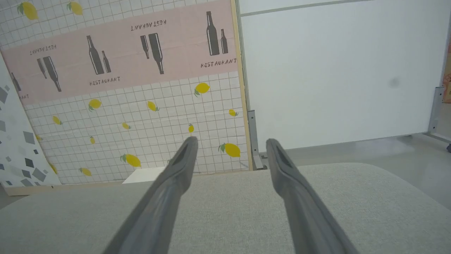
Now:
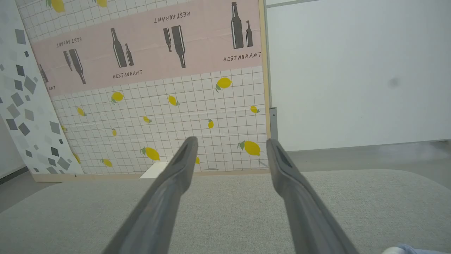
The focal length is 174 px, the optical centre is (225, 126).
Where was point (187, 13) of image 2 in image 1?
[164, 21]
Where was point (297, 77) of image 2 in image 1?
[272, 81]
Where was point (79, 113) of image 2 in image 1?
[54, 121]
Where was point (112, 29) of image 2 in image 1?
[88, 36]
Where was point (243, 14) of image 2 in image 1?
[217, 23]
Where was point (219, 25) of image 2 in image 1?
[195, 33]
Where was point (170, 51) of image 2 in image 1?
[148, 58]
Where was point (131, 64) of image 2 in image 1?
[109, 71]
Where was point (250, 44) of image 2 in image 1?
[225, 51]
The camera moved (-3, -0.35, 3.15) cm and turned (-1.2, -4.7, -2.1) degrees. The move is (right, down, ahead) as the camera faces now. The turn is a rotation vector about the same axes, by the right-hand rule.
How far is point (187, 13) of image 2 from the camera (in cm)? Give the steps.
Same point in image 1: (164, 21)
Lens distortion: small
Corrected for the turn = (164, 21) rotated by (1.2, 4.7, 2.1) degrees = (183, 17)
Shift in x = 183 - 187 = -4 px, too small to triangulate
Depth ≈ 77.3 cm
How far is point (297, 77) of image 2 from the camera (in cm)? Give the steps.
Same point in image 1: (272, 81)
Lens distortion: small
Corrected for the turn = (272, 81) rotated by (1.2, 4.7, 2.1) degrees = (290, 78)
Shift in x = 290 - 297 = -7 px, too small to triangulate
Depth ≈ 96.4 cm
